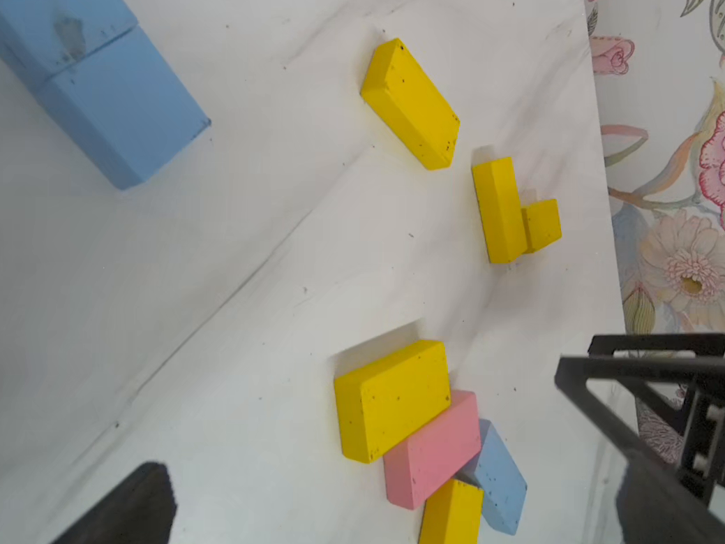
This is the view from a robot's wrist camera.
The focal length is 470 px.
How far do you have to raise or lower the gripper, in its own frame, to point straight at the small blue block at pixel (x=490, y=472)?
Down 5.4 inches
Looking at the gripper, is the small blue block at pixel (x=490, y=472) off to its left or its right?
Right
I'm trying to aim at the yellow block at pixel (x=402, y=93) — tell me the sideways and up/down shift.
Right 0.1 inches / up 1.6 inches
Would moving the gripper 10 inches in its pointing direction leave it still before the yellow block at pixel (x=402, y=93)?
No
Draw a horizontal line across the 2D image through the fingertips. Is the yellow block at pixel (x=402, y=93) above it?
Yes
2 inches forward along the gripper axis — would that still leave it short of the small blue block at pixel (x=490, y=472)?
Yes
